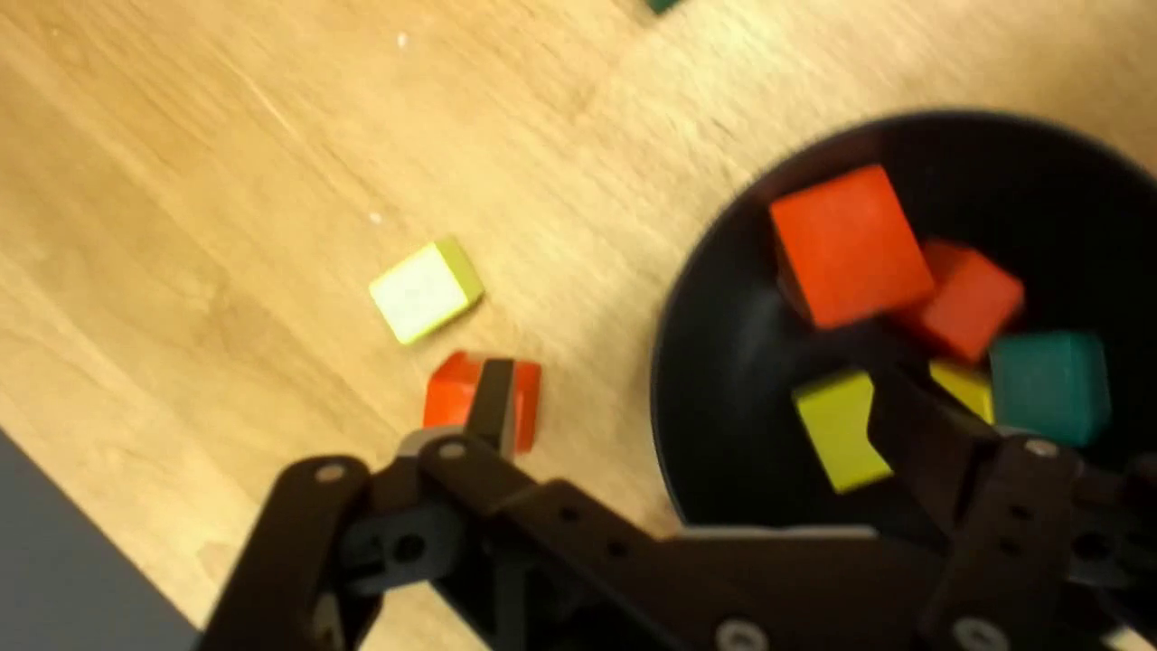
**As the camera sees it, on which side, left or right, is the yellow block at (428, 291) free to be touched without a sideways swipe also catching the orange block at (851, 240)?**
left

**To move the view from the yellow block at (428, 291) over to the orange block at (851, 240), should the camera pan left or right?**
right

